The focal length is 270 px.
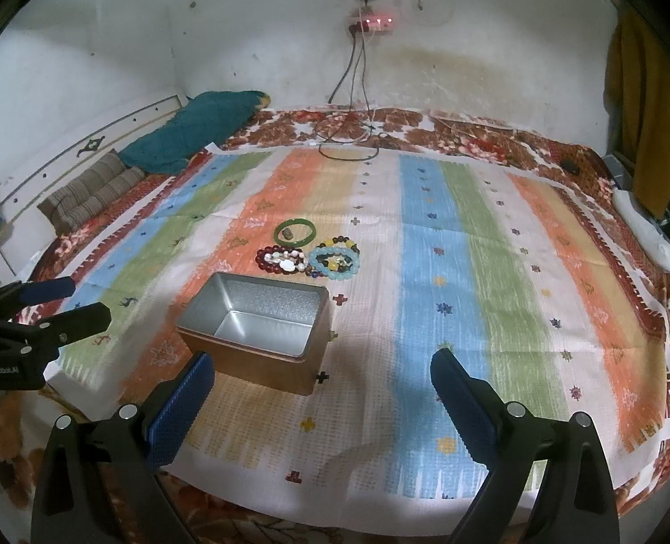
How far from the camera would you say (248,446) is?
202 millimetres

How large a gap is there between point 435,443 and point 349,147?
30.77 inches

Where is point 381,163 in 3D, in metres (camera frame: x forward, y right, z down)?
(0.674, 0.124, -0.286)

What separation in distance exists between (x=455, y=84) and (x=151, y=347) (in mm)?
1215

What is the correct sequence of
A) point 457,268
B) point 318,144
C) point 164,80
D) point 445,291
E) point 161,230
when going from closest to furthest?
1. point 445,291
2. point 457,268
3. point 161,230
4. point 318,144
5. point 164,80

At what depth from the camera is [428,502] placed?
15.8 cm

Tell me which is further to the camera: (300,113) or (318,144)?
(300,113)

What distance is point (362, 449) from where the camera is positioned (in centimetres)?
19.9

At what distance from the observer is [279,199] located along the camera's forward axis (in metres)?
0.545

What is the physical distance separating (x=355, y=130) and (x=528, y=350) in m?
0.856

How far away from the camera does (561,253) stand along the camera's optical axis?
0.408 metres

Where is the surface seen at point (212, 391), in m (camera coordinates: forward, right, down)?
(0.247, -0.128, 0.125)

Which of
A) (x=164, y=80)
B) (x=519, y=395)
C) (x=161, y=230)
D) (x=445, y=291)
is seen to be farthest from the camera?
(x=164, y=80)

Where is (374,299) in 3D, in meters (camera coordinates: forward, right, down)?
(0.345, 0.051, 0.035)

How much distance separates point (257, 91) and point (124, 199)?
29.79 inches

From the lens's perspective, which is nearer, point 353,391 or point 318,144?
point 353,391

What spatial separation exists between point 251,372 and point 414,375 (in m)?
0.166

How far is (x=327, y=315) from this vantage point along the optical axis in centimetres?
28.2

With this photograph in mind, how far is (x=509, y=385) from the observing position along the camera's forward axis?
241mm

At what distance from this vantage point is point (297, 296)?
0.293 meters

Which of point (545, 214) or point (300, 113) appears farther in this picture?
point (300, 113)

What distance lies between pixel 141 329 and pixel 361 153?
68.9cm

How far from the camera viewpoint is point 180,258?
1.372ft
